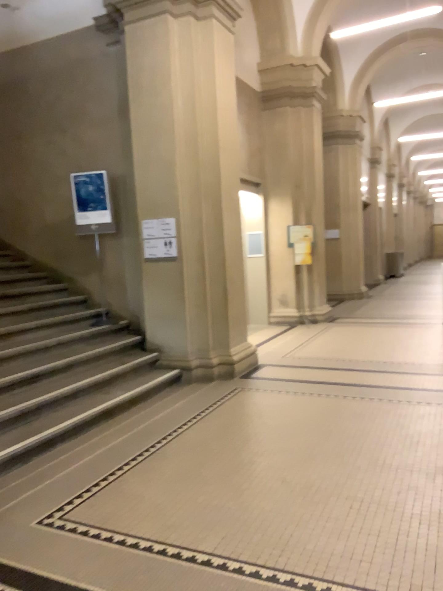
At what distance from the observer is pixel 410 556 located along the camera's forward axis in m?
2.25

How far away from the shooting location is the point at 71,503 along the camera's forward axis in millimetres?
2895

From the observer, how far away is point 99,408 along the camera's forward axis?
13.8 feet

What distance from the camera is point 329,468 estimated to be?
124 inches

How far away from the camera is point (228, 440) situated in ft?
12.1

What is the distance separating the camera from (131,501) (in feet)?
9.47

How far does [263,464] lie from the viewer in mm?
3273

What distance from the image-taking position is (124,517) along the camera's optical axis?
8.90 ft

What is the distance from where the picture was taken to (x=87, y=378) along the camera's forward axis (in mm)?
4641

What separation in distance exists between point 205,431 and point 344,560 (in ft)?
5.96

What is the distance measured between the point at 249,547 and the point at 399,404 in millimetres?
2412

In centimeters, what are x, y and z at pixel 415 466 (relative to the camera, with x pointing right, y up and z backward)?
(122, -109, -314)

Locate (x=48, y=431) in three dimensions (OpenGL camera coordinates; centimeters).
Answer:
(-131, -104, -376)

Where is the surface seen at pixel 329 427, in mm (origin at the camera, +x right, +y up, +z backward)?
(834, -1034, -3863)

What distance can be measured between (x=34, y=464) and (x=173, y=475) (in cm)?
100

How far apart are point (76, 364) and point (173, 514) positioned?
98.4 inches
